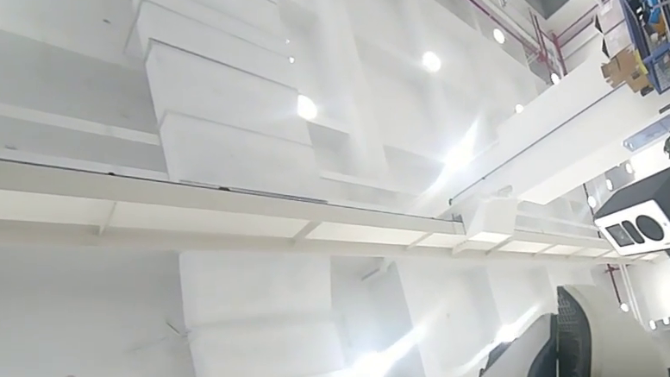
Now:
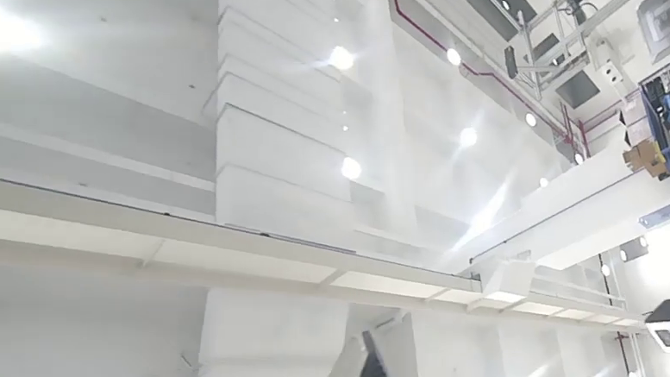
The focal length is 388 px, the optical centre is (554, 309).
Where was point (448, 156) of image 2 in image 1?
[412, 86]
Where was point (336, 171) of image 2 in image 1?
[290, 111]
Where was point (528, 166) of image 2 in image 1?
[500, 90]
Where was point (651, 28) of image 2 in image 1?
out of view
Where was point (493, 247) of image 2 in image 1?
[472, 185]
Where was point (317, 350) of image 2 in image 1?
[304, 307]
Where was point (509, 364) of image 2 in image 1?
[501, 305]
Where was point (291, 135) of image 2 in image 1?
[230, 71]
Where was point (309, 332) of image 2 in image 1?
[293, 289]
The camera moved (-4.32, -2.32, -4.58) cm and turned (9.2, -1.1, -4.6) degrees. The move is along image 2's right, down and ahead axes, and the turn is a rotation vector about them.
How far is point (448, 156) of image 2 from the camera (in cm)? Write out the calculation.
Same point in image 1: (412, 86)
Lens distortion: small
Corrected for the turn = (412, 86) rotated by (-9.2, 1.1, 4.6) degrees = (445, 154)
Shift in x = 445 - 448 = -3 px, too small to triangulate
Depth ~ 610.8 cm
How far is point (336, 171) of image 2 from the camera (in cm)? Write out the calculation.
Same point in image 1: (290, 111)
Lens distortion: small
Corrected for the turn = (290, 111) rotated by (-9.2, 1.1, 4.6) degrees = (331, 168)
Shift in x = 331 - 336 = -5 px, too small to triangulate
Depth ~ 457.8 cm
